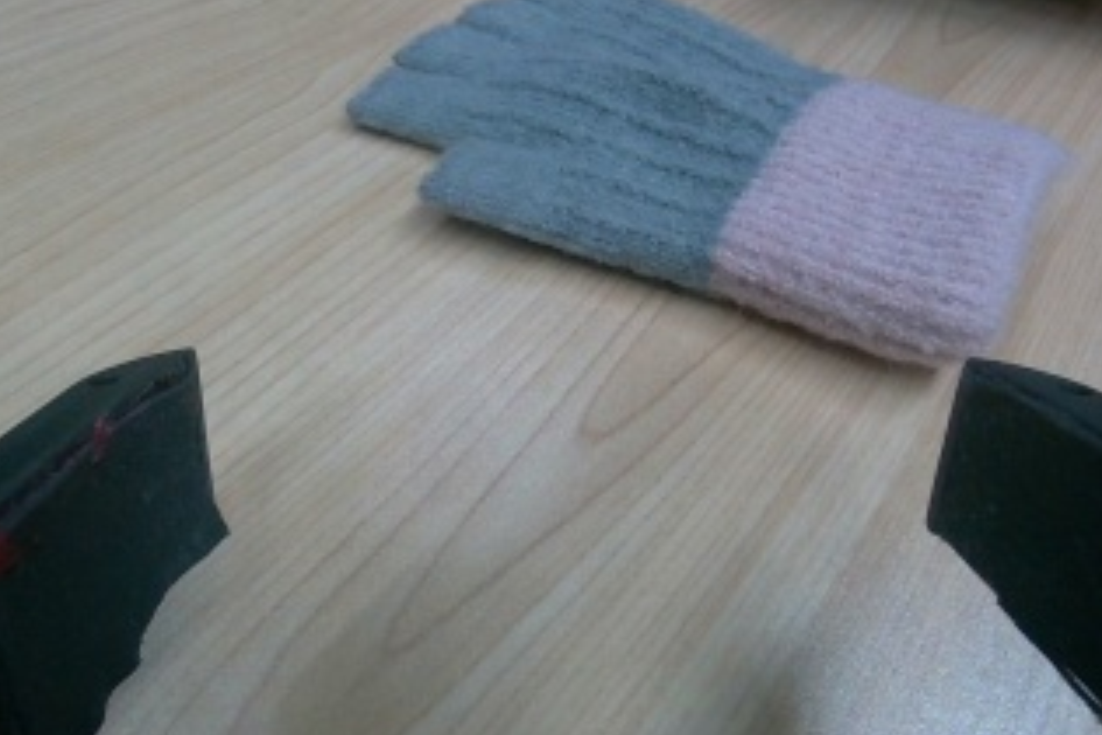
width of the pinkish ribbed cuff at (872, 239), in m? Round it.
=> Maybe 0.05 meters.
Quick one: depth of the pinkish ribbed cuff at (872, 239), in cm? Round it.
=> I'd say 15 centimeters.
